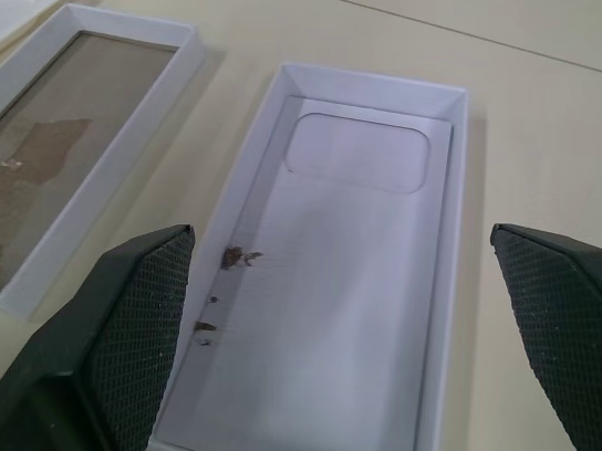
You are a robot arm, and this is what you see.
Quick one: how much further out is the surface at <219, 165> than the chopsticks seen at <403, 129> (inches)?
No chopsticks in view, so I can't say.
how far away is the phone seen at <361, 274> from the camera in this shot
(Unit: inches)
No phone in view, so I can't say.
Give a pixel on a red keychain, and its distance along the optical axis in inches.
The camera can't see the red keychain from here.
Point to any box.
<58, 178>
